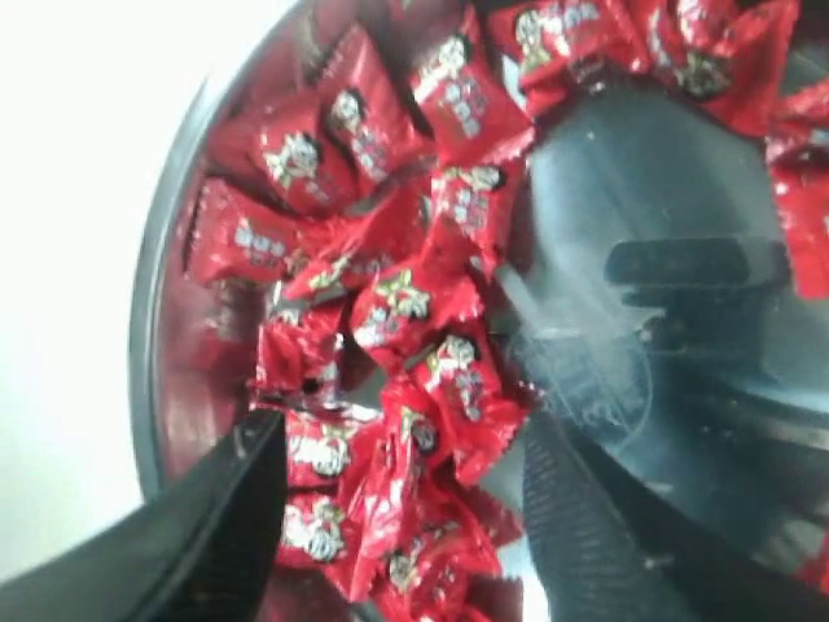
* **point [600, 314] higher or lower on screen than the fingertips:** higher
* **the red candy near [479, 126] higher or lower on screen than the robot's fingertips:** higher
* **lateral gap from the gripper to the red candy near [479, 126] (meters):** 0.019 right
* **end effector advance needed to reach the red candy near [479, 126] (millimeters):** 68
